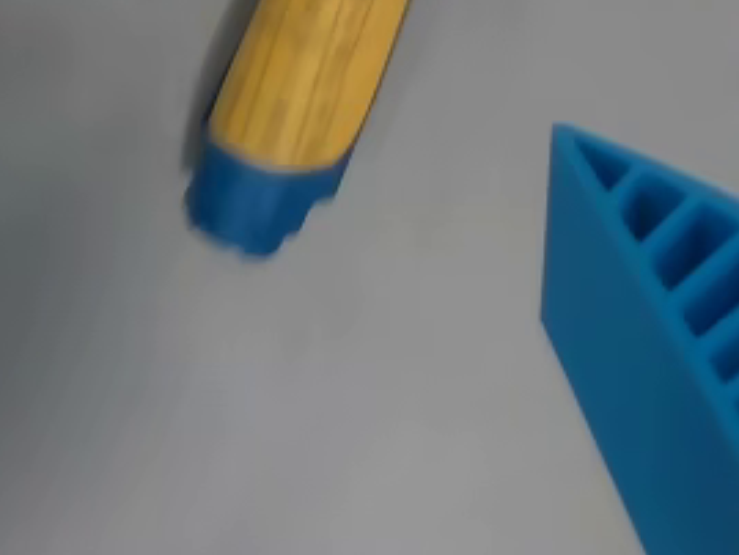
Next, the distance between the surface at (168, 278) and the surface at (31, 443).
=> about 6.0 centimetres
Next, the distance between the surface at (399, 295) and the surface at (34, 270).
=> about 9.2 centimetres
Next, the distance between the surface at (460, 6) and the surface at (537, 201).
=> about 5.5 centimetres
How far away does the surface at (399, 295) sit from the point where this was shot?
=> about 42.4 centimetres
